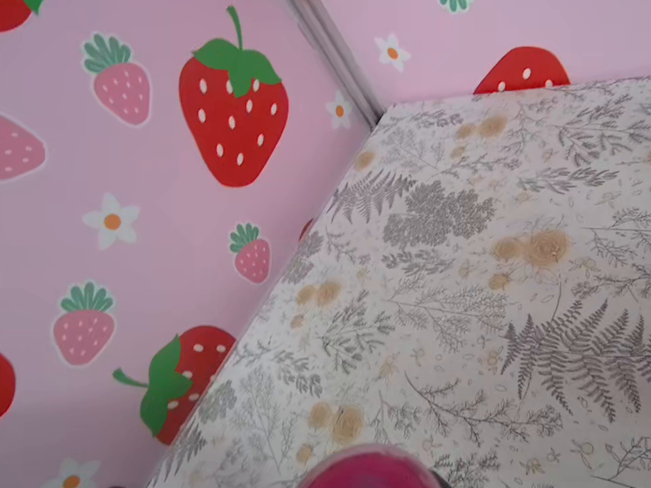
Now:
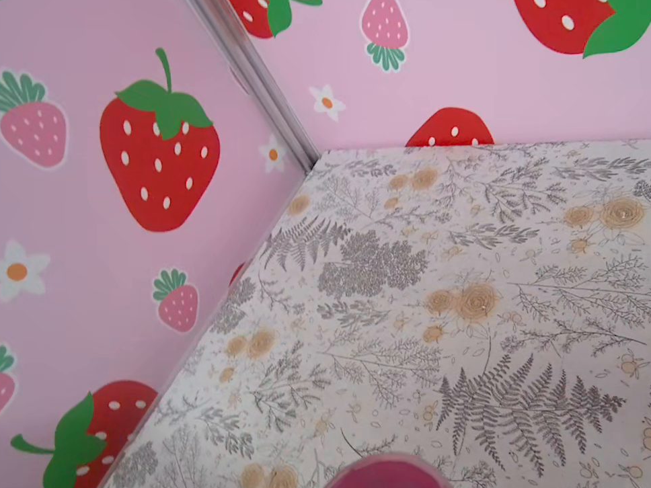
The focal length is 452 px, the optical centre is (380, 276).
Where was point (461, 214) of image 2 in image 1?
[532, 159]
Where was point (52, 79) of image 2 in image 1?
[136, 41]
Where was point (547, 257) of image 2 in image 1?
[627, 199]
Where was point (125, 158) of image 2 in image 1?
[202, 116]
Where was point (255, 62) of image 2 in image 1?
[321, 14]
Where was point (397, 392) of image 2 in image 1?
[461, 337]
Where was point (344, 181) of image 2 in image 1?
[410, 134]
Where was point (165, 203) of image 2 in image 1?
[239, 159]
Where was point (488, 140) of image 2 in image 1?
[564, 81]
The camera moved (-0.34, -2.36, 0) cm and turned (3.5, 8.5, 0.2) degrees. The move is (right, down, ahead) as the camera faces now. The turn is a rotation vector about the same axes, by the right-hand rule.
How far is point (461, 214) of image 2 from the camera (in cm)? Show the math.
Match in image 1: (532, 159)
Lens distortion: small, but non-square pixels can throw off triangulation
Depth by eye ~ 56.6 cm
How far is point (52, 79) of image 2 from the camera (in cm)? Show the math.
Match in image 1: (136, 41)
Lens distortion: small, but non-square pixels can throw off triangulation
Depth by eye ~ 51.1 cm
